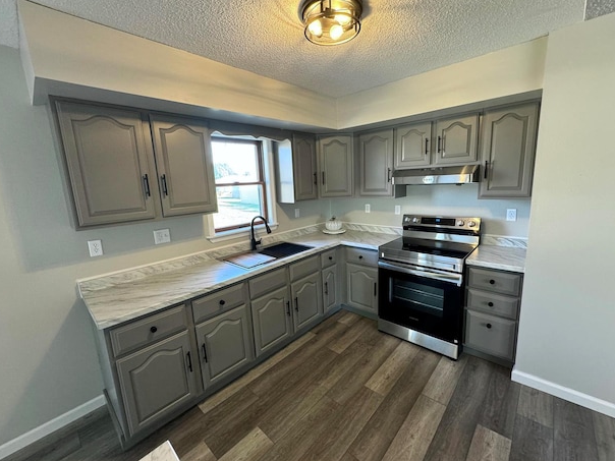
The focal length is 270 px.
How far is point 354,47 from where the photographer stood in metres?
1.75

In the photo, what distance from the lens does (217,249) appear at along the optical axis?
253cm

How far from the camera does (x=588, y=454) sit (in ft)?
4.93

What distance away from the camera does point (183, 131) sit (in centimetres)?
198

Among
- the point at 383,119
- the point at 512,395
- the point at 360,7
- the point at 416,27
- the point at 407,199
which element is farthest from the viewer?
the point at 407,199

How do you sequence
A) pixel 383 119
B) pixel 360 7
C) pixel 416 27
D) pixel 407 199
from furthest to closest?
pixel 407 199, pixel 383 119, pixel 416 27, pixel 360 7

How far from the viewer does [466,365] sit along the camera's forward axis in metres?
2.23

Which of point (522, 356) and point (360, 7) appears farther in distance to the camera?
point (522, 356)

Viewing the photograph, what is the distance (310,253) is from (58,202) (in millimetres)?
1899

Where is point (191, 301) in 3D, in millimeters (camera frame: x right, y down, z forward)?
(-780, 479, 1836)

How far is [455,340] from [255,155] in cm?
259

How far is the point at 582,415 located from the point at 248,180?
125 inches

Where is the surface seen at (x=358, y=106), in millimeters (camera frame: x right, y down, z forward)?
(523, -1265, 2692)

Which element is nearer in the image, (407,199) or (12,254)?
(12,254)

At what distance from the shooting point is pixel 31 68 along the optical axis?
4.27 feet

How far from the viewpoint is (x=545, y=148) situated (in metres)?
1.70

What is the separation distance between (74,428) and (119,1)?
2581 mm

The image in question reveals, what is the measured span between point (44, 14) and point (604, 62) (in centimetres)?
293

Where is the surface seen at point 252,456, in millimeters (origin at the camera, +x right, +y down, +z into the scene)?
(-326, 1331, 1613)

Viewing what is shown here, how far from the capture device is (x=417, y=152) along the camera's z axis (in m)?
2.56

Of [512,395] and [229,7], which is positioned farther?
[512,395]

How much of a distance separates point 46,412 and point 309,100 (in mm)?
3091

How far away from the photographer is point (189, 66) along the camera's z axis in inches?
68.6
